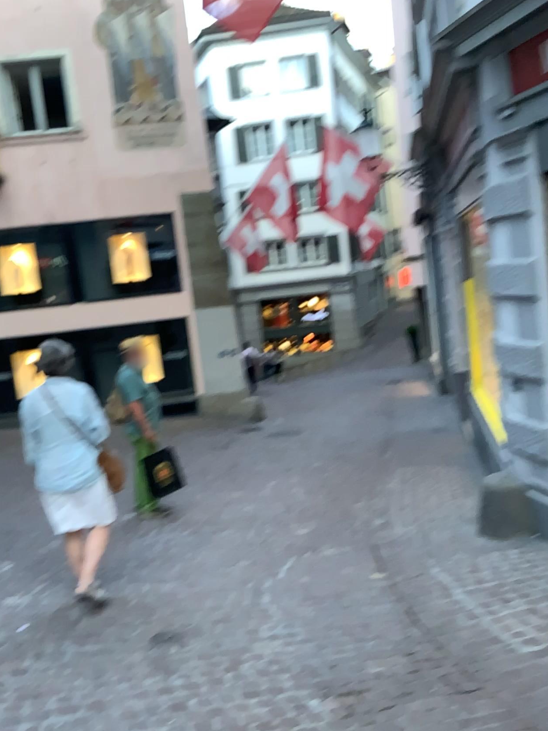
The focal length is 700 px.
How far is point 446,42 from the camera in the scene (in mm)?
4479

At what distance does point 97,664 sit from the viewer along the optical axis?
11.4ft

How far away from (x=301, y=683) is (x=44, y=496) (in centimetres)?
202

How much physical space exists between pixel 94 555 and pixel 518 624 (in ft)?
7.99

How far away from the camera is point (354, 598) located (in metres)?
3.89

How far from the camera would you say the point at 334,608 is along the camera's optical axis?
3.79 meters

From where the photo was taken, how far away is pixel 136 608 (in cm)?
414

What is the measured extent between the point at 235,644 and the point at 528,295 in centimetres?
284

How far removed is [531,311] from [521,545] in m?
1.48

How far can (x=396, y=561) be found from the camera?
14.1 feet

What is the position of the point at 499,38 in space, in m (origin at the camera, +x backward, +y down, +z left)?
(-4.07, -1.90, -1.31)

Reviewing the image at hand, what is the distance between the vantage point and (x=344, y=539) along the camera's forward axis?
4.68 metres

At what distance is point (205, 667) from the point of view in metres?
3.27

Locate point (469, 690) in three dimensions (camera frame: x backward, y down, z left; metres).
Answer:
(-2.88, 1.30, -0.78)

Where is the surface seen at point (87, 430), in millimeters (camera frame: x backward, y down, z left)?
(-4322, 401, 1153)

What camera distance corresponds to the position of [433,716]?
2.67m

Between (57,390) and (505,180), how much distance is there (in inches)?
124
